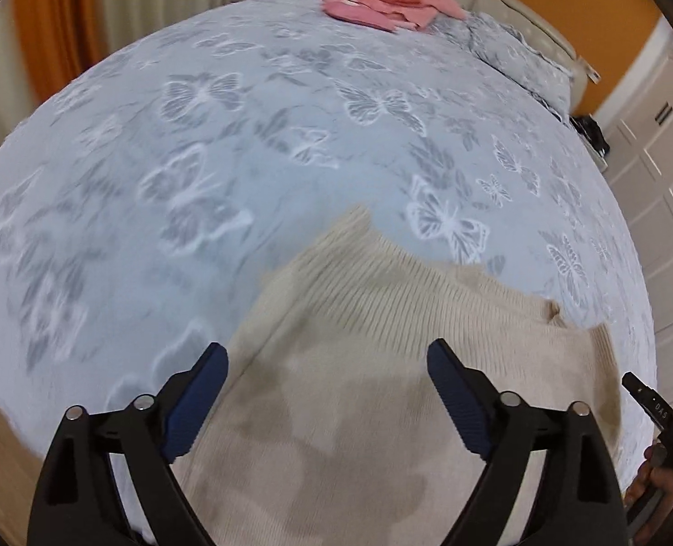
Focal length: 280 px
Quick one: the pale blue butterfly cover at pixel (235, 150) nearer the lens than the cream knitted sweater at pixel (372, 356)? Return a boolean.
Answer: False
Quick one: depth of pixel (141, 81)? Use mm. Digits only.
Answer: 269
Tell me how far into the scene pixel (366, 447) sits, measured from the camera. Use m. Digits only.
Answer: 0.150
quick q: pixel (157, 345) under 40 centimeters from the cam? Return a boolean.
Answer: True
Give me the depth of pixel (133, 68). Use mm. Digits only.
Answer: 281
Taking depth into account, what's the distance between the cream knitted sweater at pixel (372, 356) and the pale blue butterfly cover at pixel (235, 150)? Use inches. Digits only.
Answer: 9.0
